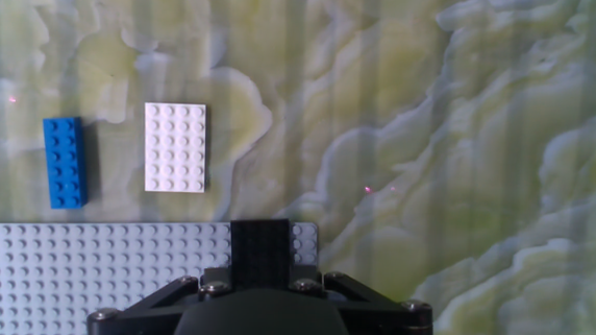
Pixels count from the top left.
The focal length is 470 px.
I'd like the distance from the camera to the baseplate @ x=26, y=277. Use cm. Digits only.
26
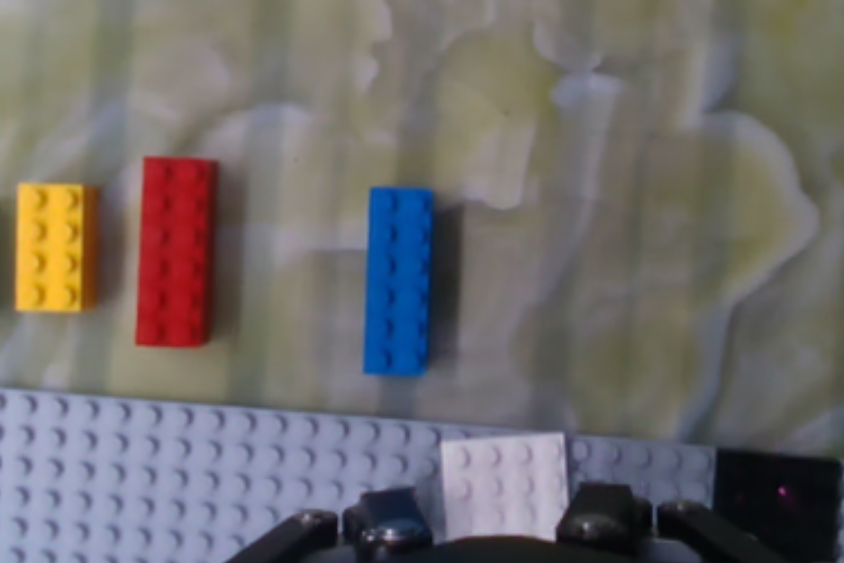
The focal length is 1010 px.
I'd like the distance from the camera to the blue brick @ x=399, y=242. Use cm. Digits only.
26
